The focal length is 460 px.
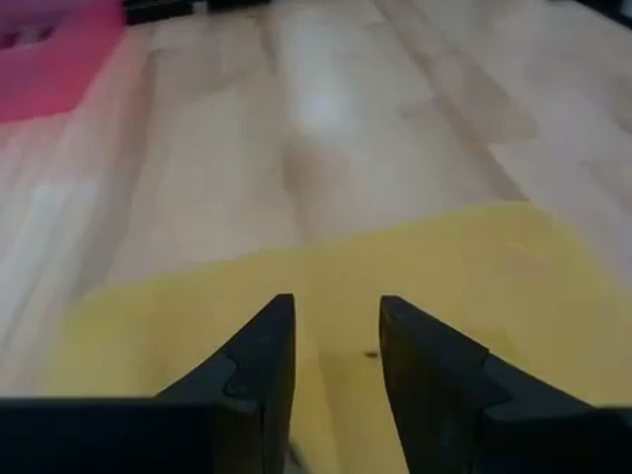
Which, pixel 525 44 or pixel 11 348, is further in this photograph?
pixel 525 44

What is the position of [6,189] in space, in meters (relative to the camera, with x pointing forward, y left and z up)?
(0.356, 0.247, 0.038)

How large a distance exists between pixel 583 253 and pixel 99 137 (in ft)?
1.252

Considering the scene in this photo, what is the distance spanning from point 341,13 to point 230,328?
17.89 inches

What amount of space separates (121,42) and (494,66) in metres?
0.453

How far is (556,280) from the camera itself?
0.229 metres

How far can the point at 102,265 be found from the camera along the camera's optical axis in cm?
27.7

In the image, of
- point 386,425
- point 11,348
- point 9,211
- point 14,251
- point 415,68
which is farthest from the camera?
point 415,68

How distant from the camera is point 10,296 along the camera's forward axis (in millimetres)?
267

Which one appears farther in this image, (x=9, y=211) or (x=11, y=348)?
(x=9, y=211)

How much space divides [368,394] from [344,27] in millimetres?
439

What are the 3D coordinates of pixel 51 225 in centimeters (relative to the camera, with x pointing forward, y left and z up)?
(31.4, 18.6, 0.8)

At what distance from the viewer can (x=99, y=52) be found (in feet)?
1.699

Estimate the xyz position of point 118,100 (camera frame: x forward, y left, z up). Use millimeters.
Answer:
(452, 198, 137)

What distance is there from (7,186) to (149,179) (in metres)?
0.124

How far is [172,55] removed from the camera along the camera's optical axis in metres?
0.521

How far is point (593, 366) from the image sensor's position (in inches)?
7.68

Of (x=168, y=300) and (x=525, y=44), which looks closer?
(x=168, y=300)

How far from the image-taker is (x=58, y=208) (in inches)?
12.88

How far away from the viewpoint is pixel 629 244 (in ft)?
0.793

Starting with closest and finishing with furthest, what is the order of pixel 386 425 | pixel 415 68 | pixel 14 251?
pixel 386 425
pixel 14 251
pixel 415 68

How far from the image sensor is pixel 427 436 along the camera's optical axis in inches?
3.09

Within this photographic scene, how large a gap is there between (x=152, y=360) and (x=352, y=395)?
10.0 cm
